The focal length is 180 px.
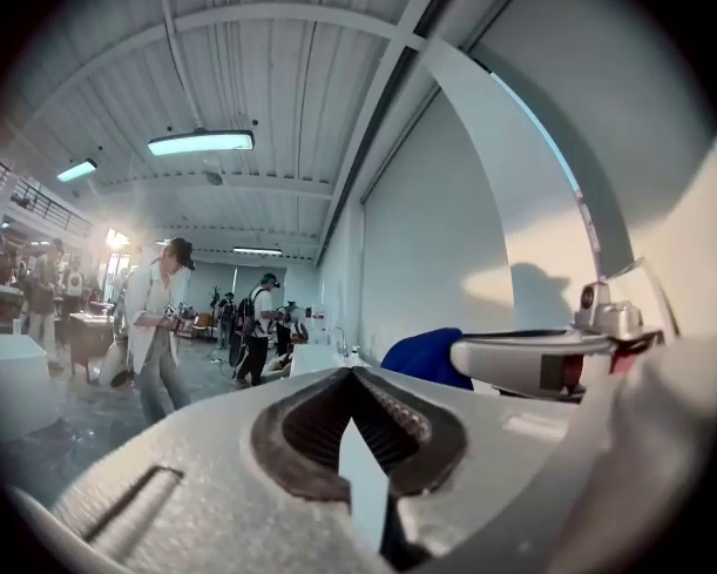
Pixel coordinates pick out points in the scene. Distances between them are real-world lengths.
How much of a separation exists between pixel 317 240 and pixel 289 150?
87.66 inches

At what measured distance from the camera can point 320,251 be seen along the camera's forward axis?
377.3 centimetres

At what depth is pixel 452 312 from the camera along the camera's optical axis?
77.0 centimetres

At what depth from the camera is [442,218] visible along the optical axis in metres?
0.867

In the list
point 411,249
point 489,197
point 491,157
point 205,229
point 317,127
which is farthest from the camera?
point 205,229

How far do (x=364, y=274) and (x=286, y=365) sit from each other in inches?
68.19

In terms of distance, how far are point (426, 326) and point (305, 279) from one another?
11.763 ft

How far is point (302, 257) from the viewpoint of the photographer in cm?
414.7

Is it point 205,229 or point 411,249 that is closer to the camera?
point 411,249

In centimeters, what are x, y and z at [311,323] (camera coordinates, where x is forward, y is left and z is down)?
(277.3, 75.6, 59.2)

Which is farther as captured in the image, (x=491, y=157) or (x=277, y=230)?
(x=277, y=230)

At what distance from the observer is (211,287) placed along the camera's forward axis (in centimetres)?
377.2

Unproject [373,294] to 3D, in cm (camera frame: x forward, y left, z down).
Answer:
(166.4, -14.4, 6.7)

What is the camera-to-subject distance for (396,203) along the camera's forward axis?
139.0 cm

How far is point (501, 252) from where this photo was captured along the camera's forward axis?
0.549 m

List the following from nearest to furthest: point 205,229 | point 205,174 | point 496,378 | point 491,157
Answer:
1. point 496,378
2. point 491,157
3. point 205,174
4. point 205,229

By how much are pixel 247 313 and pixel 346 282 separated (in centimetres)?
143.2

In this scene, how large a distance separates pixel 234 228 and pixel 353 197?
283.5cm

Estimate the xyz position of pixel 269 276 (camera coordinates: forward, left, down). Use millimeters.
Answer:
(2340, 1264, -148)

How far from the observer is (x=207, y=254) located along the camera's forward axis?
143.15 inches

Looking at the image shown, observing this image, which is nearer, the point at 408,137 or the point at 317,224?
the point at 408,137

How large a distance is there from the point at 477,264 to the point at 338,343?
4.060 ft

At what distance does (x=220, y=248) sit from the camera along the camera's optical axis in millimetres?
3749
